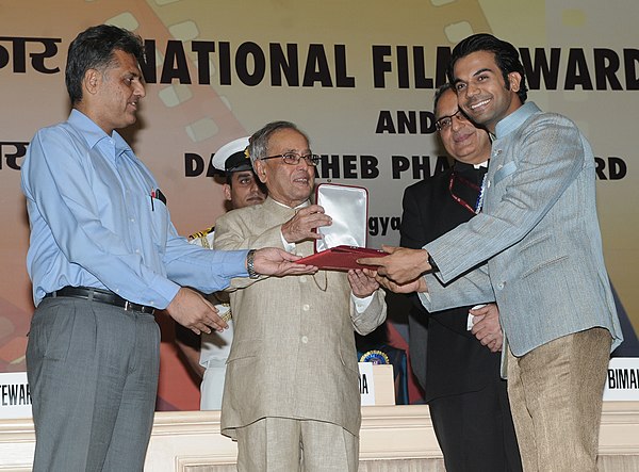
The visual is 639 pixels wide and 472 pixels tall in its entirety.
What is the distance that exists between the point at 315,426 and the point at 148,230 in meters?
0.83

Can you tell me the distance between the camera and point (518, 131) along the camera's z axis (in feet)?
10.0

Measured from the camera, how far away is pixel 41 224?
2.94m

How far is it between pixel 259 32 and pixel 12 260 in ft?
6.36

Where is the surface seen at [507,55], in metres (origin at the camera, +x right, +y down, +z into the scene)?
(0.62, -0.59, 3.20)

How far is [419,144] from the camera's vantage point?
5.88m

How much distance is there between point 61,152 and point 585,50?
414 cm

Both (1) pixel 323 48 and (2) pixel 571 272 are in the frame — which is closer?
(2) pixel 571 272

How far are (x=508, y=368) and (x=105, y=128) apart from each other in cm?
147

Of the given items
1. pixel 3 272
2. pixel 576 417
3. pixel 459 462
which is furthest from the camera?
pixel 3 272

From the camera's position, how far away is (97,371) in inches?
108

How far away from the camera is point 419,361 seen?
3.71m

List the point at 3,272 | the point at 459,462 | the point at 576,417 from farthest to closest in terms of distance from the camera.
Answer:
the point at 3,272 > the point at 459,462 > the point at 576,417

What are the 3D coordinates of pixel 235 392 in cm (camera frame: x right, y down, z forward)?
(-28, 52, 324)

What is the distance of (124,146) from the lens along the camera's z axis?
3.15 m

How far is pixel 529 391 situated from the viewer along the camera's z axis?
9.03 ft

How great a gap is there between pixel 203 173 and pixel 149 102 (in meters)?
0.51

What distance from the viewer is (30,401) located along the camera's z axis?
3.32m

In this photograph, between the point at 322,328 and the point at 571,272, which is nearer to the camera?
the point at 571,272

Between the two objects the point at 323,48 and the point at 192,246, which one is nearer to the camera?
the point at 192,246

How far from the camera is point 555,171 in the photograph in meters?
2.85

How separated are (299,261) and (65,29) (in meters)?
3.00

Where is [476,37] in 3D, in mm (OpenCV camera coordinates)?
(526, -664, 3268)
